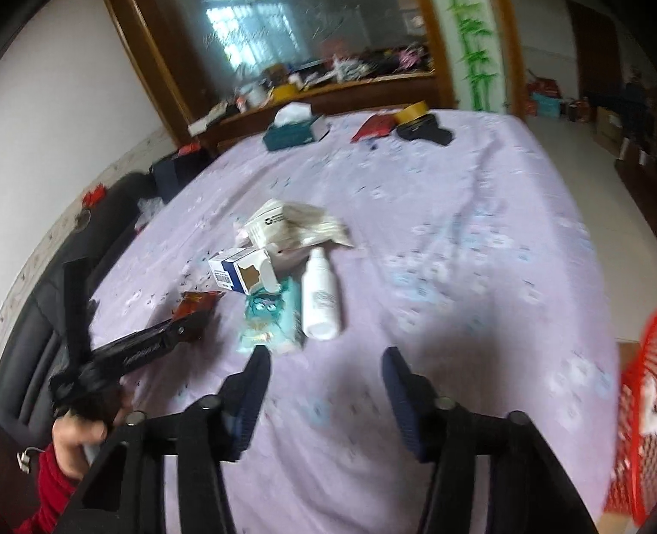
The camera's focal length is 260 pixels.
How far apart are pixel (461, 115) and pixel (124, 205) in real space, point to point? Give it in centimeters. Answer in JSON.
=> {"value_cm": 154}
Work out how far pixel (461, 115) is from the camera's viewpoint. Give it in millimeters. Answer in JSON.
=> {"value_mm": 497}
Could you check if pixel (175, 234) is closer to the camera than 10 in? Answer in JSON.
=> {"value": false}
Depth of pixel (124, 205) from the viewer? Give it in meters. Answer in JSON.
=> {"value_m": 1.09}
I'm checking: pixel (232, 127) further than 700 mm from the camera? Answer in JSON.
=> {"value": true}
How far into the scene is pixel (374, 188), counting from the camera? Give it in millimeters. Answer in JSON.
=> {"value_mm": 355}
